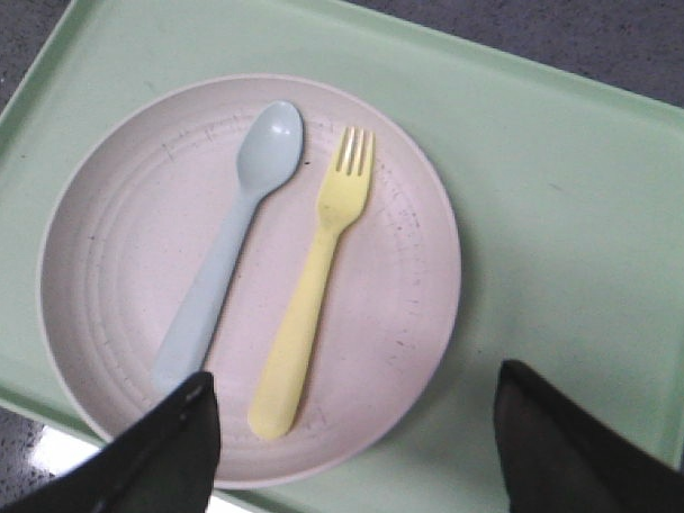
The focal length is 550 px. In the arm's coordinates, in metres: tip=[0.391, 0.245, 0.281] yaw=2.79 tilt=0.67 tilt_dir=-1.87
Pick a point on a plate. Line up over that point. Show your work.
Plate: at (141, 207)
Where the gripper would land: (381, 422)
Gap right in the picture ~ -0.121 m
Gap up in the picture ~ 0.109 m
Picture right, in the arm's axes = (cos(yaw), sin(yaw)) = (cos(2.79), sin(2.79)) = (-0.939, 0.344)
Picture up, in the arm's axes = (-sin(yaw), cos(yaw)) = (-0.344, -0.939)
Move = gap right * picture right + gap up * picture up = -0.121 * (-0.939, 0.344) + 0.109 * (-0.344, -0.939) = (0.076, -0.144) m
New position = tip + move = (0.391, 0.245) + (0.076, -0.144) = (0.467, 0.101) m
Distance to move = sqrt(0.076**2 + (-0.144)**2) = 0.163 m
Lined up to begin with (within 0.02 m)? 0.163 >= 0.02, so no
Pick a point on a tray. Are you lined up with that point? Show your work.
Tray: at (581, 180)
Where the gripper would land: (381, 422)
Gap right in the picture ~ 0.111 m
Gap up in the picture ~ 0.124 m
Picture right, in the arm's axes = (cos(yaw), sin(yaw)) = (cos(2.79), sin(2.79)) = (-0.939, 0.344)
Picture up, in the arm's axes = (-sin(yaw), cos(yaw)) = (-0.344, -0.939)
Move = gap right * picture right + gap up * picture up = 0.111 * (-0.939, 0.344) + 0.124 * (-0.344, -0.939) = (-0.147, -0.078) m
New position = tip + move = (0.391, 0.245) + (-0.147, -0.078) = (0.244, 0.167) m
Distance to move = sqrt((-0.147)**2 + (-0.078)**2) = 0.166 m
Lined up (within 0.02 m)? 0.166 >= 0.02, so no
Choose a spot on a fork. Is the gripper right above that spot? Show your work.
Fork: at (347, 182)
Where the gripper would land: (381, 422)
Gap right in the picture ~ -0.014 m
Gap up in the picture ~ 0.119 m
Picture right, in the arm's axes = (cos(yaw), sin(yaw)) = (cos(2.79), sin(2.79)) = (-0.939, 0.344)
Picture up, in the arm's axes = (-sin(yaw), cos(yaw)) = (-0.344, -0.939)
Move = gap right * picture right + gap up * picture up = -0.014 * (-0.939, 0.344) + 0.119 * (-0.344, -0.939) = (-0.028, -0.117) m
New position = tip + move = (0.391, 0.245) + (-0.028, -0.117) = (0.363, 0.128) m
Distance to move = sqrt((-0.028)**2 + (-0.117)**2) = 0.120 m
Lined up (within 0.02 m)? 0.120 >= 0.02, so no
